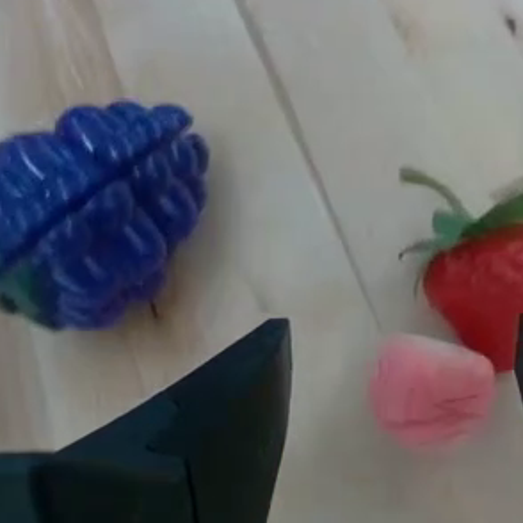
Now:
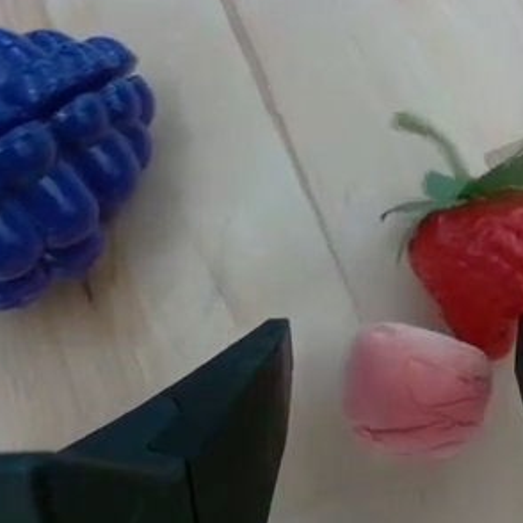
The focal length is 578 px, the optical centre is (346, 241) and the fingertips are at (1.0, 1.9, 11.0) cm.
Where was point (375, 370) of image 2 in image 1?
[392, 380]
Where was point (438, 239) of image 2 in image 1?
[447, 273]
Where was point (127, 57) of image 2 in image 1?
[185, 120]
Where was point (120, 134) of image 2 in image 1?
[181, 184]
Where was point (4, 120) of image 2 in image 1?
[95, 181]
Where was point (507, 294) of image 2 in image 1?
[506, 314]
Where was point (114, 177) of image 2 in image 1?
[177, 221]
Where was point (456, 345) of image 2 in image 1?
[463, 355]
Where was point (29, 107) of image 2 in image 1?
[113, 169]
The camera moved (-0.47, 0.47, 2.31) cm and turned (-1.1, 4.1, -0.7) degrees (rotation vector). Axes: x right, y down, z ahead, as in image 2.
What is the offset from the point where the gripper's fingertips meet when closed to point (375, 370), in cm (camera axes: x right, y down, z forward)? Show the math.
In image 1: (392, 380)
Lens distortion: small
Without the rotation = (392, 380) rotated by (1.1, -4.1, 0.7) degrees = (349, 368)
Parallax in x = 349 - 375 = -26 px
Pixels from centre = 349 - 346 = 3 px
Depth = (focal length * move right - pixels from centre * move ahead) / parallax = (578 * (-0.47) - 3 * 2.31) / (-26) = (-271.66 - 6.93) / (-26) = -278.59 / (-26) = 10.7 cm
Right of the camera = (x - centre x) * depth / focal length = (375 - 346) * 10.7 / 578 = 0.5 cm
Down from the camera = (y - centre y) * depth / focal length = (370 - 241) * 10.7 / 578 = 2.4 cm
Offset = (right, down, depth) - fingertips = (0.5, 2.4, 10.7) - (1.0, 1.9, 11.0) = (-0.5, 0.5, -0.3) cm
Between the fingers? yes
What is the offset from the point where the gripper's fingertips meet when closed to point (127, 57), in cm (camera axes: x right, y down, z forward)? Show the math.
In image 1: (185, 120)
Lens distortion: small
Without the rotation = (185, 120) rotated by (1.1, -4.1, 0.7) degrees = (140, 103)
Parallax in y = 103 - 57 = 46 px
Pixels from centre = 103 - 241 = -138 px
Depth = (focal length * move down - pixels from centre * move ahead) / parallax = (578 * 0.47 - (-138) * 2.31) / 46 = (271.66 - (-318.78)) / 46 = 590.44 / 46 = 12.8 cm
Right of the camera = (x - centre x) * depth / focal length = (127 - 346) * 12.8 / 578 = -4.8 cm
Down from the camera = (y - centre y) * depth / focal length = (57 - 241) * 12.8 / 578 = -4.1 cm
Offset = (right, down, depth) - fingertips = (-4.8, -4.1, 12.8) - (1.0, 1.9, 11.0) = (-5.8, -6.0, 1.8) cm
Between the fingers? no
